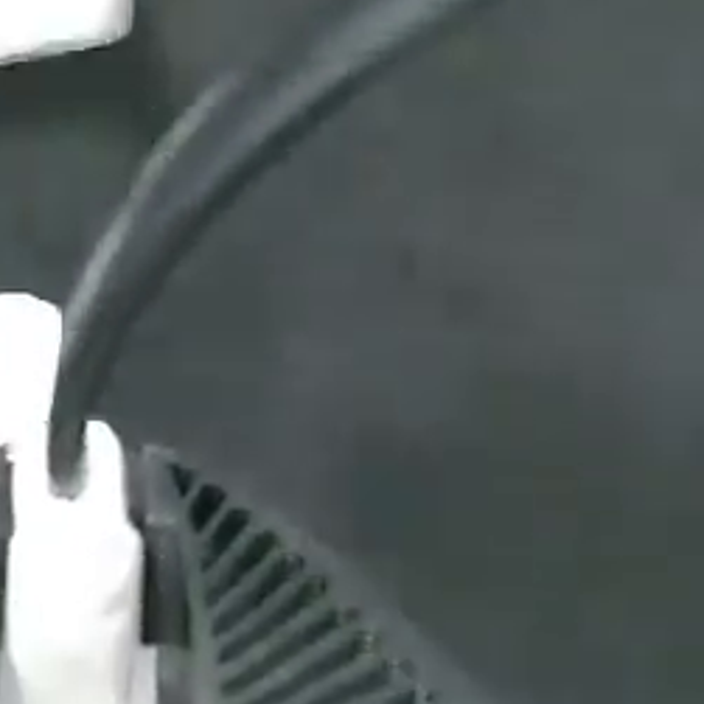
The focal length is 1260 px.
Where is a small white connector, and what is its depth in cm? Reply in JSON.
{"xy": [77, 666], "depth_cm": 11.9}
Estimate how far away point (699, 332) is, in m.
0.206
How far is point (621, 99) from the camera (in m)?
0.215
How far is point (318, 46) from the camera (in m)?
0.076
